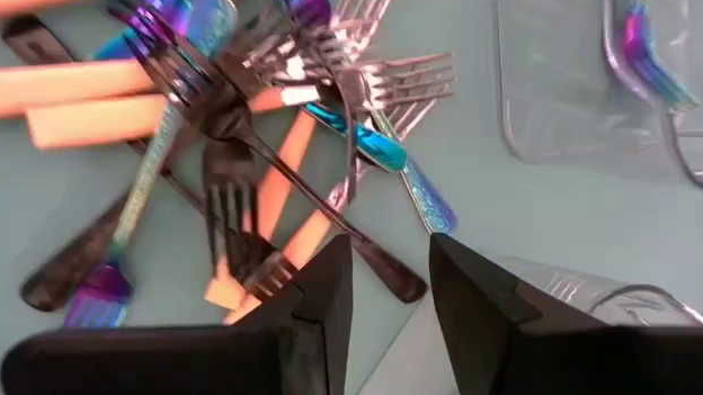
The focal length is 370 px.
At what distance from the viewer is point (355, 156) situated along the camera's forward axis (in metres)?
0.202

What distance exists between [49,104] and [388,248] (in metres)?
0.178

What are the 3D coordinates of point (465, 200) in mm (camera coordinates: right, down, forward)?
(71, 2, 228)

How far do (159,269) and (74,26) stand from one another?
123 millimetres

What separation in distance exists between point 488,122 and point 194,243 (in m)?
0.185

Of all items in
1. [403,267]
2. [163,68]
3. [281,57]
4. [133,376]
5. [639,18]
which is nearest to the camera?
[133,376]

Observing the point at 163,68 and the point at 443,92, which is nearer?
the point at 163,68

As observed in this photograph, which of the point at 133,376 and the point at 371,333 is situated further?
the point at 371,333

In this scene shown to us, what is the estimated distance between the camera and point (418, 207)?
0.220 m

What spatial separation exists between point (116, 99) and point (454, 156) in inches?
7.09

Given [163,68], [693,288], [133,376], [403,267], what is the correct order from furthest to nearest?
[693,288], [403,267], [163,68], [133,376]

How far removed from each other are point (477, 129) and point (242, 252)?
15.5cm

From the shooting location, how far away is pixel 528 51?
9.01 inches

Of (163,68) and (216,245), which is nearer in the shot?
(163,68)

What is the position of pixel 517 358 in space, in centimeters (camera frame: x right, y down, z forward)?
(2.6, 2.6, 5.8)

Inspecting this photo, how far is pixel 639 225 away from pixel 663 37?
0.430ft

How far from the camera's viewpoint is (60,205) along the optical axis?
176 mm

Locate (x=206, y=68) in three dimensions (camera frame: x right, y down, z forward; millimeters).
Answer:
(-64, -58, 162)

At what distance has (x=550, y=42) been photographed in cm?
23.2

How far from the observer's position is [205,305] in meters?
0.196

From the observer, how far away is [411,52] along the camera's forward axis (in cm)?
21.1

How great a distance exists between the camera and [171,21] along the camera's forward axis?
162 millimetres

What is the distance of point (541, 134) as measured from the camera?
23.6 cm
